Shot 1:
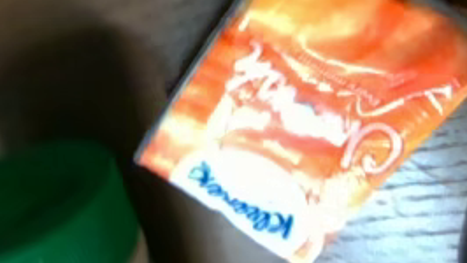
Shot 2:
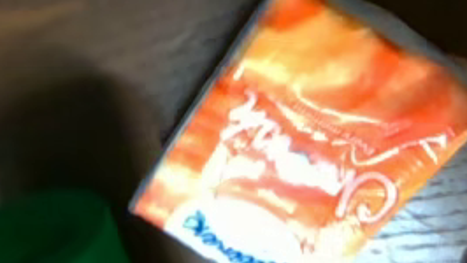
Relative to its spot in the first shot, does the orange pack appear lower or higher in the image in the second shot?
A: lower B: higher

A

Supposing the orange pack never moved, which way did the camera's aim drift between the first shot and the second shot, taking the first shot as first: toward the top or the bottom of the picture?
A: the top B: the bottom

A

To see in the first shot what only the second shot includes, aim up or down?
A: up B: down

A

